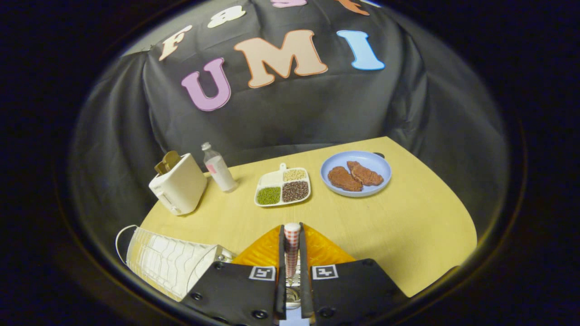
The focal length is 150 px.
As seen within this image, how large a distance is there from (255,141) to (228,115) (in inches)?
8.19

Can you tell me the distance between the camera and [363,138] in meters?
0.682

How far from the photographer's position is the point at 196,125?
0.678m

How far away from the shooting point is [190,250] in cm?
25.9

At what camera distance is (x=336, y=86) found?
54.3cm

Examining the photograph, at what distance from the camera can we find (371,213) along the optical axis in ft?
0.916

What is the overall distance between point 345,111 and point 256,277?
2.354 ft

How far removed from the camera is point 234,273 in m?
0.059

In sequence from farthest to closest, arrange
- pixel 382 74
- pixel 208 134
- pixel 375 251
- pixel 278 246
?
pixel 208 134 > pixel 382 74 > pixel 375 251 > pixel 278 246

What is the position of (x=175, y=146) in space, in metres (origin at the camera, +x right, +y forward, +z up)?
(-0.776, 0.754, 0.175)

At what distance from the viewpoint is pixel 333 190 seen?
1.162 ft

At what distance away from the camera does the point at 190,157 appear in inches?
19.16

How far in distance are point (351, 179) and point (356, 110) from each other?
1.433 feet

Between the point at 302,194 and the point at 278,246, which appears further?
the point at 302,194

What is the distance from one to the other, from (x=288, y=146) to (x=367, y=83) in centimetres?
53.7

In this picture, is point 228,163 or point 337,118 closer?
point 337,118

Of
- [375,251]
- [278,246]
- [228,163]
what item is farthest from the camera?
[228,163]

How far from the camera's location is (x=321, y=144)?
726 mm

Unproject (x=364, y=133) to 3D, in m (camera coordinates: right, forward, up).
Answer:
(0.365, 0.662, 0.204)

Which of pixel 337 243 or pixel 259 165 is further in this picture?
pixel 259 165

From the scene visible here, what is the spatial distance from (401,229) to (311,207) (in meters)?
0.223

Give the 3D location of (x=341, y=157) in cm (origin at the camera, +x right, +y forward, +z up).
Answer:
(16.2, 46.5, 4.1)

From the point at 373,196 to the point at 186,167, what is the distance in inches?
23.88
